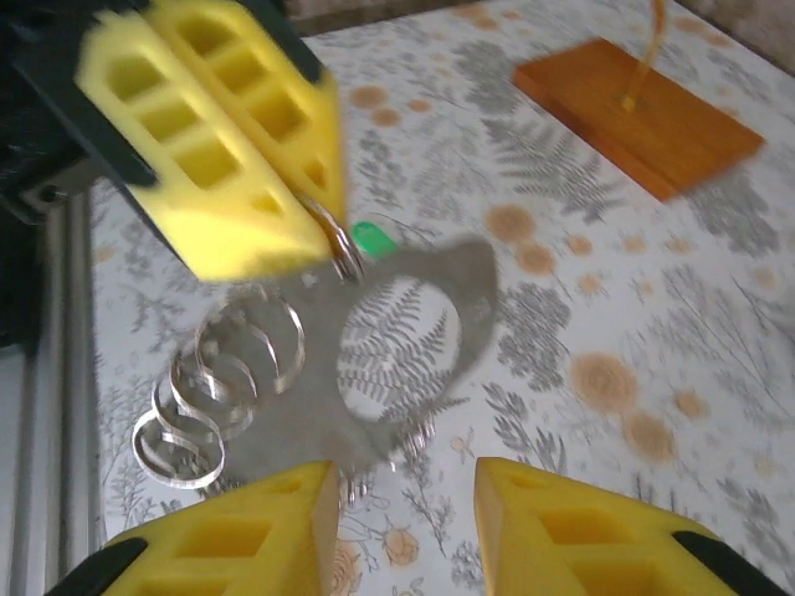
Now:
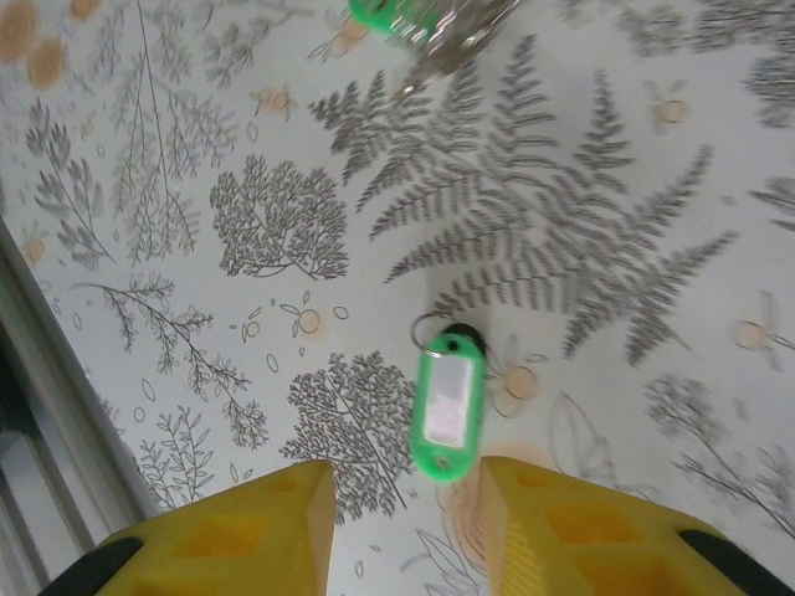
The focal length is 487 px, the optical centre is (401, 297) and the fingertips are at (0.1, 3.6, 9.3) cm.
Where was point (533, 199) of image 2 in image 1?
[393, 349]
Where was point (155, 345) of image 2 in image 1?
[154, 337]
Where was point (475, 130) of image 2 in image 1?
[382, 309]
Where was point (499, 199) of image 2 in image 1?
[378, 343]
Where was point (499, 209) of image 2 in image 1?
[376, 347]
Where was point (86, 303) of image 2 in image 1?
[120, 297]
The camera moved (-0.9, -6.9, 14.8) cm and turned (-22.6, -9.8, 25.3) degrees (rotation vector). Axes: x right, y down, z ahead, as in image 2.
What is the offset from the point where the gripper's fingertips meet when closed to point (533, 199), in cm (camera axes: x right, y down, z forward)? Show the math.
In image 1: (393, 349)
Lens distortion: small
With the camera's turn undone = (393, 349) rotated by (22.6, 9.8, -25.3) degrees = (457, 137)
Disparity in x = 457 - 533 = -76 px
Pixels from centre = 457 - 401 = 56 px
Depth = (focal length * move right - pixels from centre * move ahead) / disparity = (487 * (-0.9) - 56 * 14.8) / (-76) = (-438.3 - 828.8) / (-76) = -1267.1 / (-76) = 16.7 cm
Right of the camera = (x - centre x) * depth / focal length = (533 - 401) * 16.7 / 487 = 4.5 cm
Down from the camera = (y - centre y) * depth / focal length = (199 - 297) * 16.7 / 487 = -3.4 cm
Offset = (right, down, depth) - fingertips = (4.5, -3.4, 16.7) - (0.1, 3.6, 9.3) = (4.4, -7.0, 7.4) cm
Would closing now pinch that exact spot? no
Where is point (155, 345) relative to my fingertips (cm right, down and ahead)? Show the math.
In image 1: (154, 337)
Lens distortion: small
With the camera's turn undone = (154, 337) rotated by (22.6, 9.8, -25.3) degrees = (245, 231)
Disparity in y = 231 - 345 = -114 px
Pixels from centre = 231 - 297 = -66 px
Depth = (focal length * move down - pixels from centre * move ahead) / disparity = (487 * (-6.9) - (-66) * 14.8) / (-114) = (-3360.3 - (-976.8)) / (-114) = -2383.5 / (-114) = 20.9 cm
Right of the camera = (x - centre x) * depth / focal length = (155 - 401) * 20.9 / 487 = -10.6 cm
Down from the camera = (y - centre y) * depth / focal length = (345 - 297) * 20.9 / 487 = 2.1 cm
Offset = (right, down, depth) - fingertips = (-10.6, 2.1, 20.9) - (0.1, 3.6, 9.3) = (-10.7, -1.5, 11.6) cm
Would closing now pinch that exact spot? no
